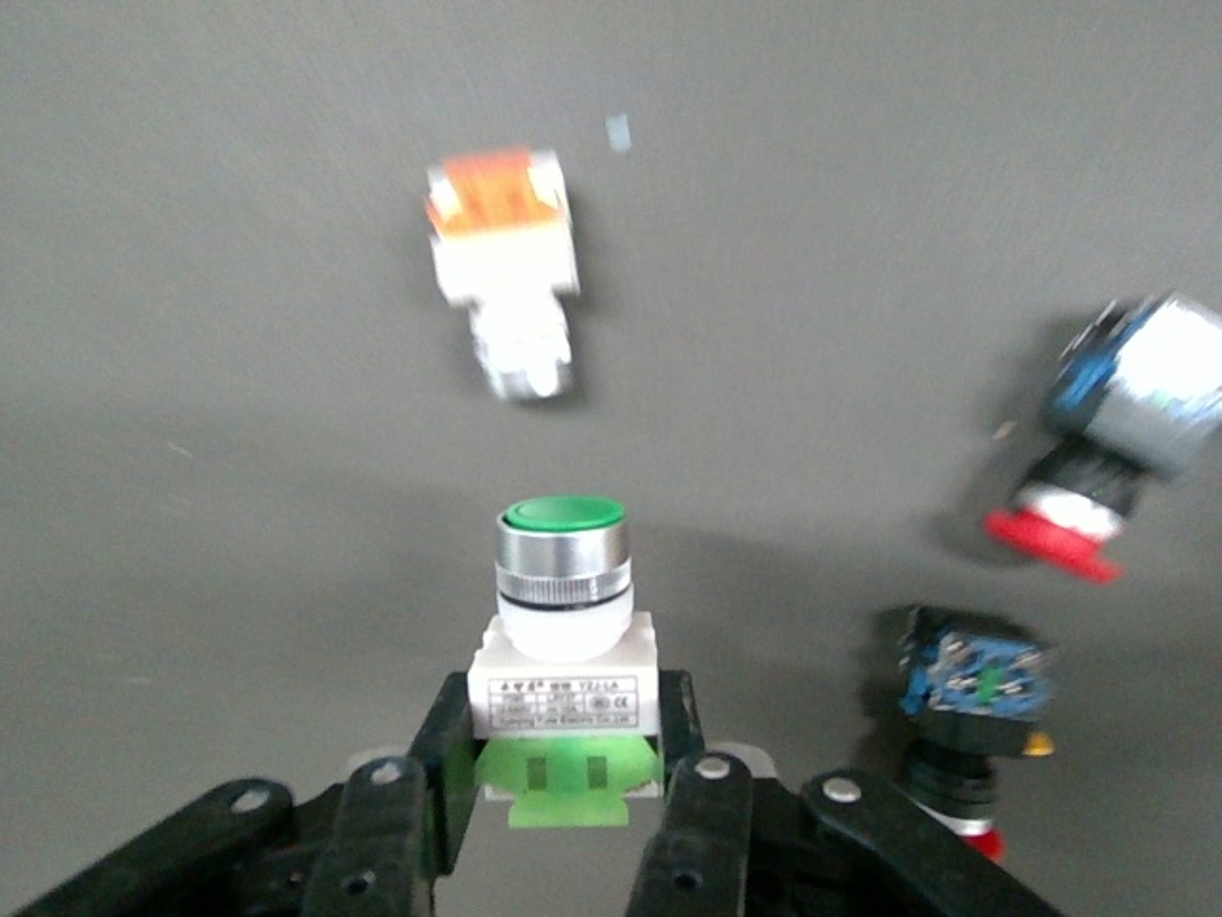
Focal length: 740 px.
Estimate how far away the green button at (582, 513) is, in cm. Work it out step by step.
True span: about 2.4 cm
Edge pixels: (506, 513), (625, 513)
Apparent span = 625 - 506 = 119 px
Depth = focal length * true span / apparent span = 740 * 2.4 / 119 = 14.9 cm
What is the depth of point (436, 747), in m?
0.128
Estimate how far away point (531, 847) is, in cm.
27.2
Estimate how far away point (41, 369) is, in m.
0.243
